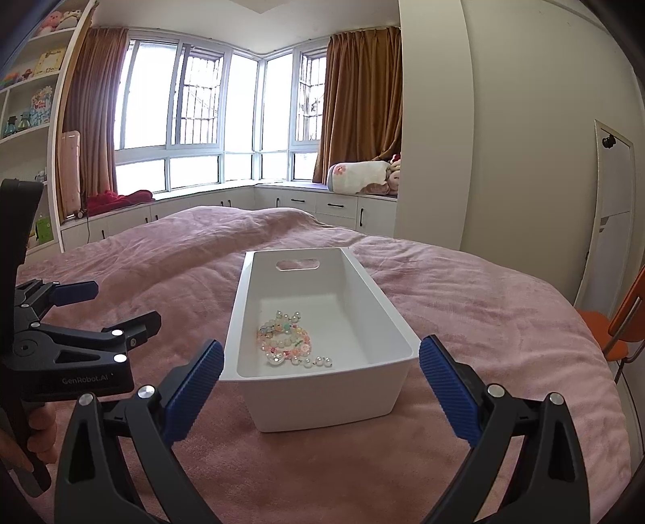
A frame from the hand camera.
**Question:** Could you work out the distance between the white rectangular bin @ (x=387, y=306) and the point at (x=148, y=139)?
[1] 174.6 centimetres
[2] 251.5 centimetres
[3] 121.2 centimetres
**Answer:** 2

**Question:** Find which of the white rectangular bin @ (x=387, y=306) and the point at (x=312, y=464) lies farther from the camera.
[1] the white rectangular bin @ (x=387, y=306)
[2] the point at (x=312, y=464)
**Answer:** 1

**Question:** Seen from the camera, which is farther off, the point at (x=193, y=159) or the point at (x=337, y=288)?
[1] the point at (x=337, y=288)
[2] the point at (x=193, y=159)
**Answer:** 2

